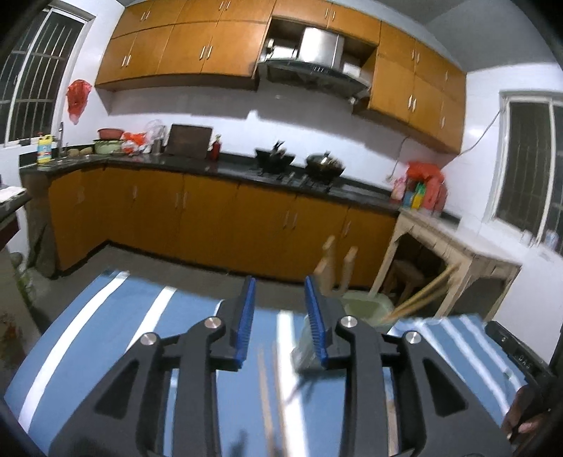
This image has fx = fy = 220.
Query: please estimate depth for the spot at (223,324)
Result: The z-distance from the camera to the spot at (223,324) is 0.08 metres.
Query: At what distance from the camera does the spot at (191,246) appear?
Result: Looking through the camera, the spot at (191,246) is about 1.51 metres away.
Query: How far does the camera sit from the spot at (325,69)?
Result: The z-distance from the camera to the spot at (325,69) is 1.21 metres.
